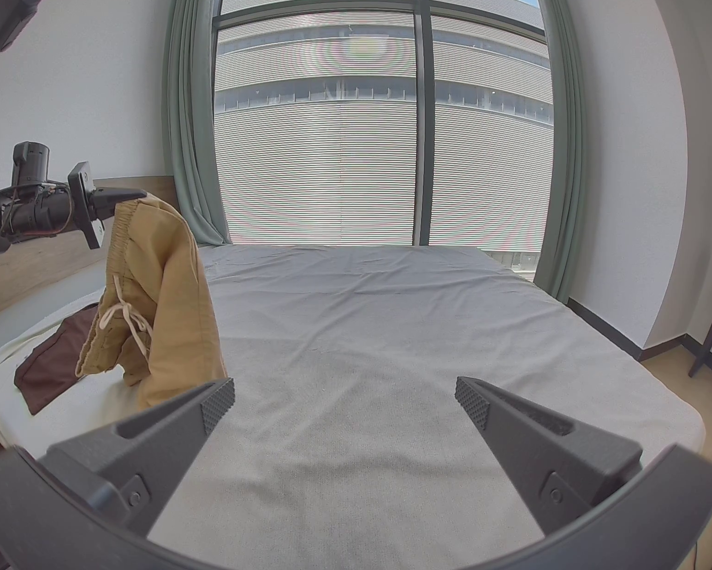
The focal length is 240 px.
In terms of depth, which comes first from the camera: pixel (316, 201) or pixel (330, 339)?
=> Pixel (330, 339).
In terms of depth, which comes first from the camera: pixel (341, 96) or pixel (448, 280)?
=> Pixel (448, 280).
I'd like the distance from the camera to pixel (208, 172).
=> 122.2 cm.
